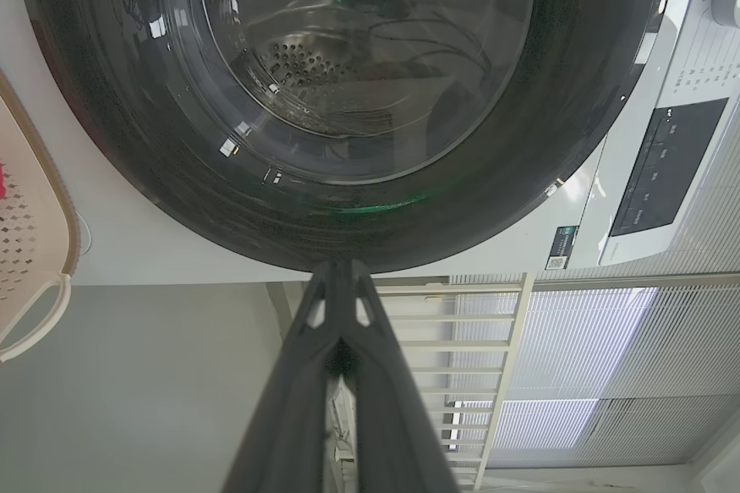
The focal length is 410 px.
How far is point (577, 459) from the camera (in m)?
2.275
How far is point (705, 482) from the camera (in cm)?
204.0
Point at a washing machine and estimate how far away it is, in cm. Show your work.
Pixel: (412, 90)
Endpoints: (64, 96), (737, 96)
Span in the image = 737 - 64 = 673 px
Physical span ≈ 62.8 cm
Distance from the camera = focal length * physical span / span in the image = 410 * 62.8 / 673 = 38.3 cm
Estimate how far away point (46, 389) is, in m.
0.593
